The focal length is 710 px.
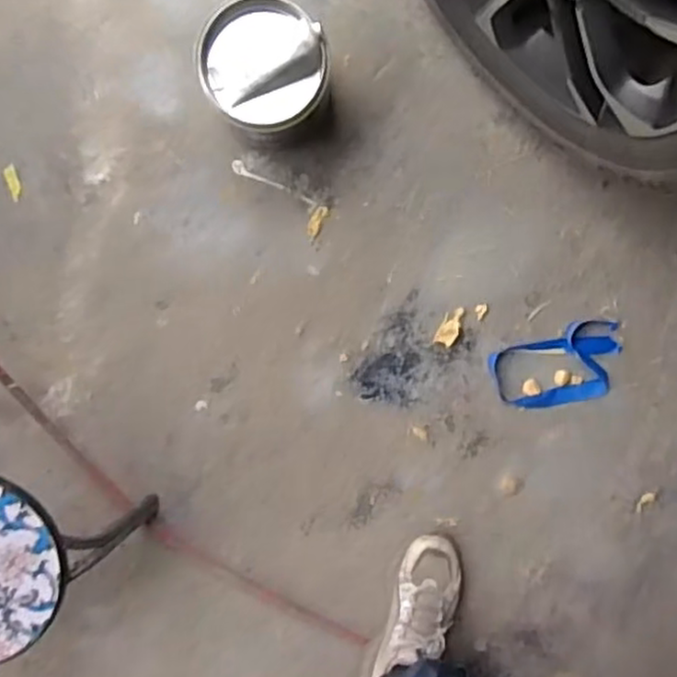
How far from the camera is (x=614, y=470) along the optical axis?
103.0 cm

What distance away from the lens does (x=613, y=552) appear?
1.049m

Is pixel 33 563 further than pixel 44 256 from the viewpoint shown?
No

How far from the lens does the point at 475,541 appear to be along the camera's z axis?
103.6cm

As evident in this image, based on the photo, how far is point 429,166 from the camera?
959 millimetres

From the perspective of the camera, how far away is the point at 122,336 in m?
0.991

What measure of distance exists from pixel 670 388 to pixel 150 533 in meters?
0.763

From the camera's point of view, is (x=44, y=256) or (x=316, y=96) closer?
(x=316, y=96)

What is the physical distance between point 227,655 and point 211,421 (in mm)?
356

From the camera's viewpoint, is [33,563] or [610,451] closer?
[33,563]

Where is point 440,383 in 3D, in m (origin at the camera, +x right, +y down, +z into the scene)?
(0.144, 0.063, 1.013)

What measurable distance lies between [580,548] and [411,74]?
0.721m

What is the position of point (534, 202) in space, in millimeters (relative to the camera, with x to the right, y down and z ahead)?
(271, -187, 985)

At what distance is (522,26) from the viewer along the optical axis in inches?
31.77

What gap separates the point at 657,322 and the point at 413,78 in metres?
0.483

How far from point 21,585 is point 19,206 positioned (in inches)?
19.48

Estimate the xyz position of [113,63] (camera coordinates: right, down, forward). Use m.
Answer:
(-0.298, -0.365, 0.945)

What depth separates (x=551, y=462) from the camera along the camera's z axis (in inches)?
40.48

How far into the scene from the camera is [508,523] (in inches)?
40.79

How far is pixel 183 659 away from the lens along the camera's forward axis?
1.061 m

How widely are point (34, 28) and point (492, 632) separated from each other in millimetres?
1052
